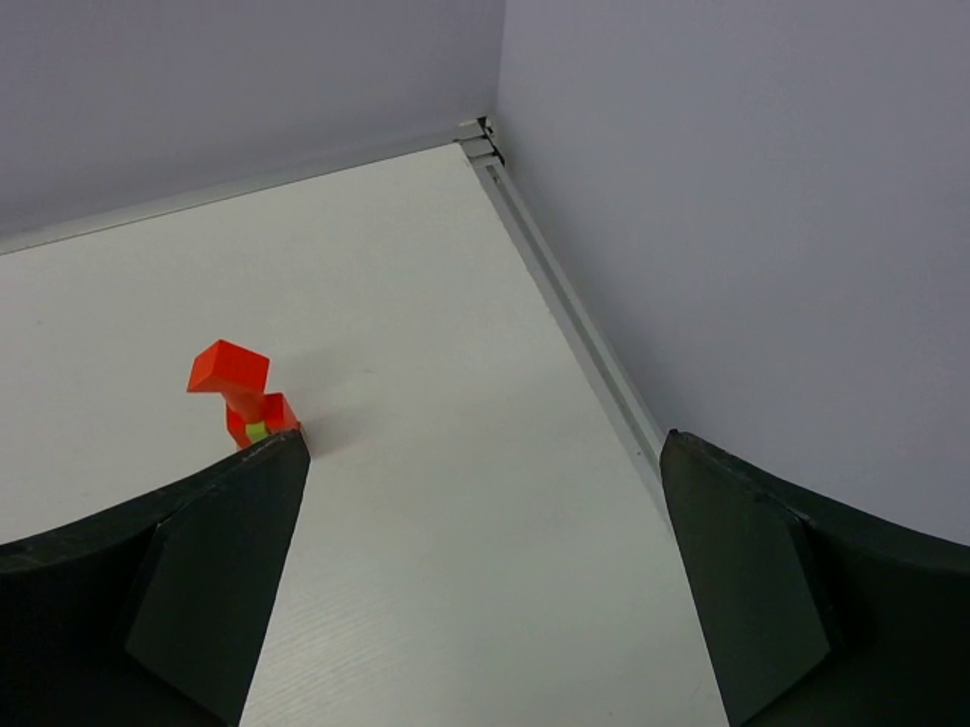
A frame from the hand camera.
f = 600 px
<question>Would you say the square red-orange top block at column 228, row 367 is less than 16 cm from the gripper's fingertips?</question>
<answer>Nope.</answer>
